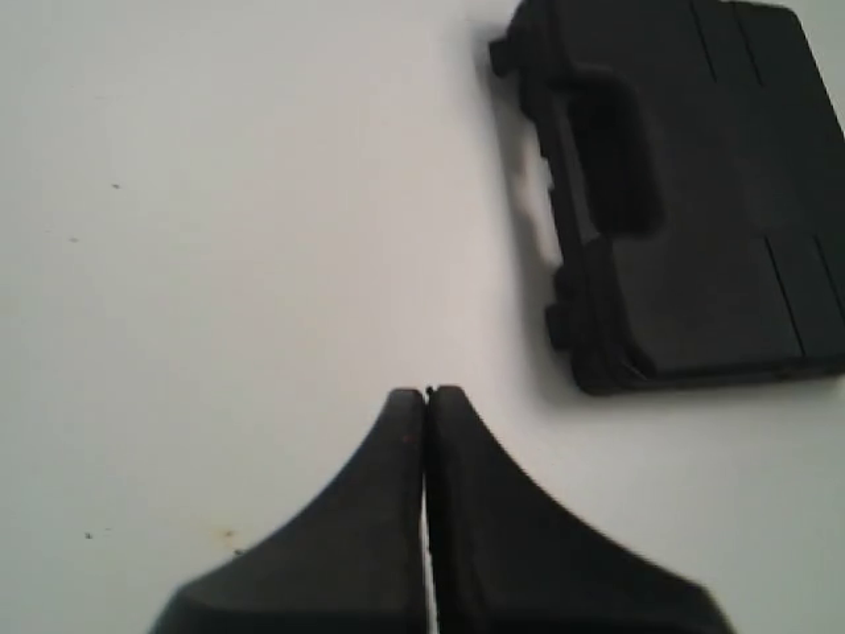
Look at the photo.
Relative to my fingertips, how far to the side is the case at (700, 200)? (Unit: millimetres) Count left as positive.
-155

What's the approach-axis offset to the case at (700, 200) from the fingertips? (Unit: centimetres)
26.0

